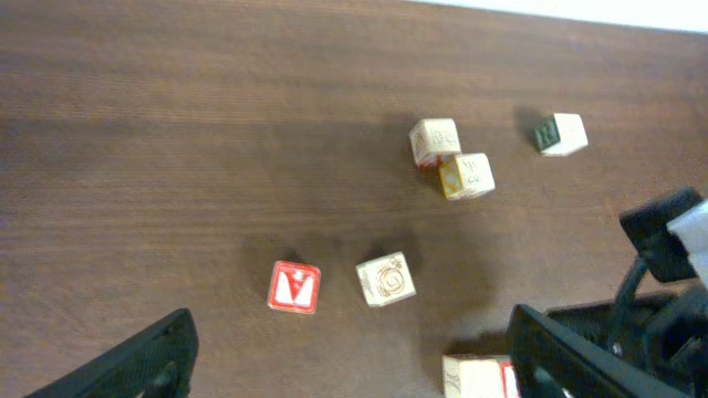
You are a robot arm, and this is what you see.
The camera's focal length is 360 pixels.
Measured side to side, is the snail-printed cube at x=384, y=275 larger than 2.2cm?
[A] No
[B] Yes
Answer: [B] Yes
